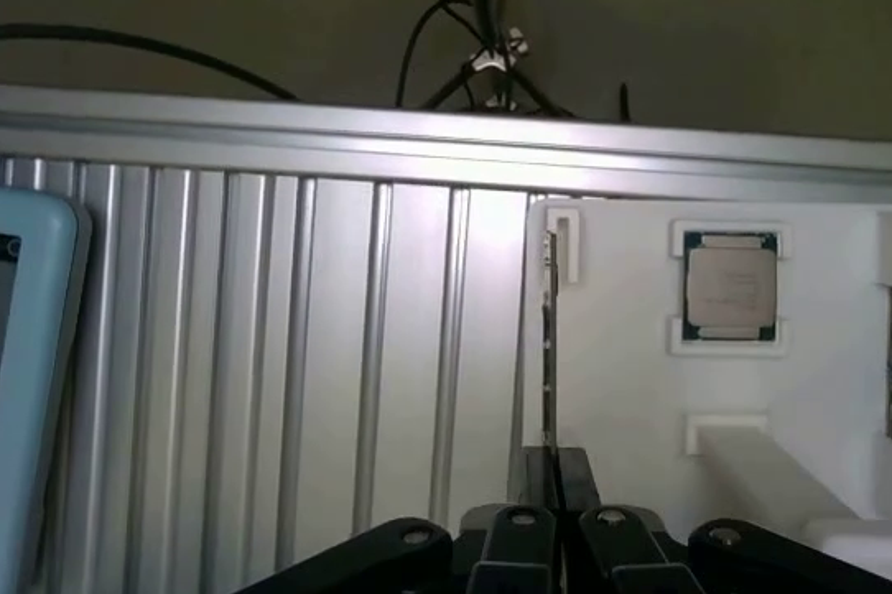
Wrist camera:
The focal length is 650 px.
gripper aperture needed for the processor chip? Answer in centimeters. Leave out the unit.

4.3

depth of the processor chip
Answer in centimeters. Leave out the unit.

31.0

